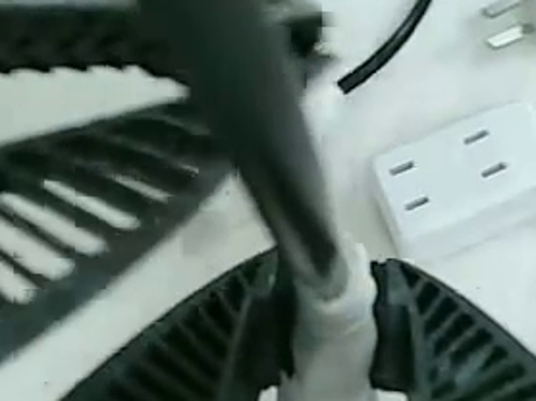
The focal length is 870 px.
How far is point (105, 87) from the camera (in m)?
0.29
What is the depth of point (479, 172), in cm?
23.2
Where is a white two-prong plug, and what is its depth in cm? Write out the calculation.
Position in the image: (324, 371)
Endpoints: (294, 341), (376, 341)
Size in the image = 376 − 294 = 82 px
Actual size ≈ 1.2 cm
Distance = focal length × actual size ÷ size in the image = 870 × 1.2 ÷ 82 = 12.7 cm
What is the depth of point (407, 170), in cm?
23.6
